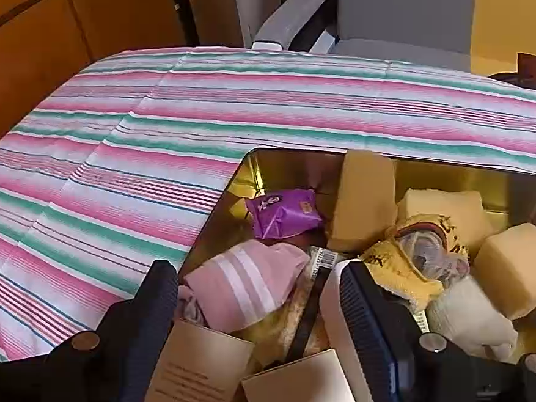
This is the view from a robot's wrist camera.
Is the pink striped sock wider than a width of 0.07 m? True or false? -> false
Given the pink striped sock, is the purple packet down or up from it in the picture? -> up
